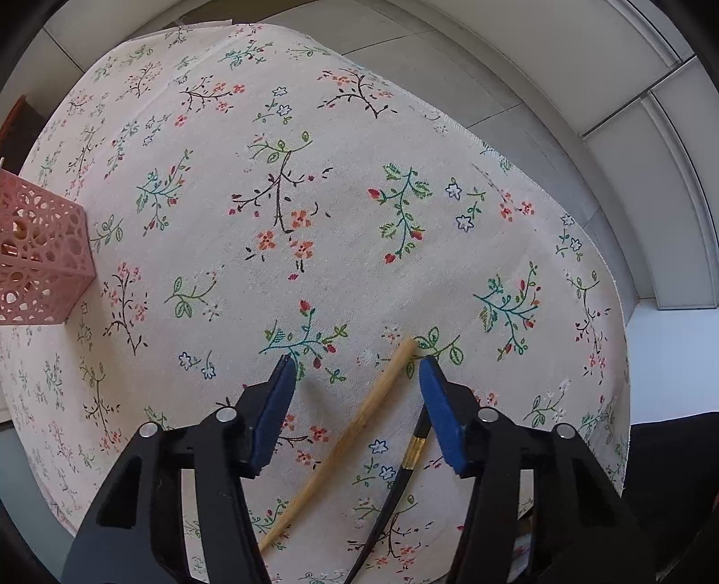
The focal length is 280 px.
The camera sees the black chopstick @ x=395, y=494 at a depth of 12.5 centimetres.
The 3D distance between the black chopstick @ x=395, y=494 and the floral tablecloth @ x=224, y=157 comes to 21.5 centimetres.
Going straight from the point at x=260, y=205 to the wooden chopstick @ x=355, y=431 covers 12.5 centimetres.
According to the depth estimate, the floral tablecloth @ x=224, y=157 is 13.3 centimetres from the camera.
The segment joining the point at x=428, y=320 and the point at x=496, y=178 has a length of 11.5 centimetres.
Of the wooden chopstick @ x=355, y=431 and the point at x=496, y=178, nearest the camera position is the wooden chopstick @ x=355, y=431.
